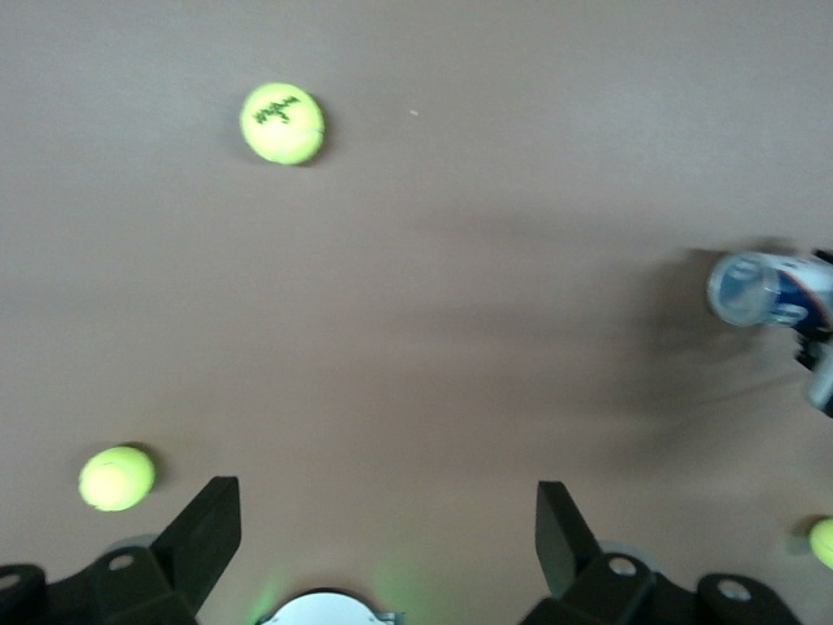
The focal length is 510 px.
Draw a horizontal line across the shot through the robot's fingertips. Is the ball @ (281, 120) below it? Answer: no
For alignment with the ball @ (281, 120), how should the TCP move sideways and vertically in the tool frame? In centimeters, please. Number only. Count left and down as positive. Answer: [10.8, -20.6]
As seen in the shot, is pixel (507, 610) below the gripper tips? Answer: yes
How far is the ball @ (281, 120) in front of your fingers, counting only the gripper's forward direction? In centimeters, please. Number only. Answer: 28.2
